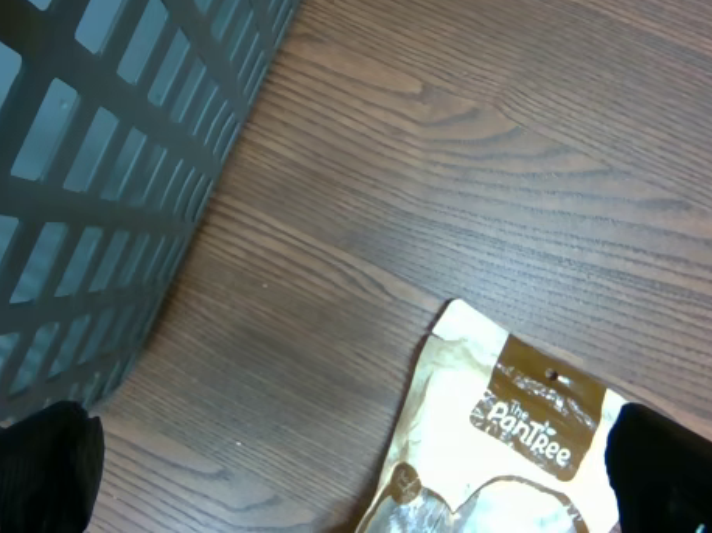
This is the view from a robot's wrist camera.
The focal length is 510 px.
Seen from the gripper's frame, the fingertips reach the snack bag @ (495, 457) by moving 9 cm right, 17 cm down and 15 cm forward.
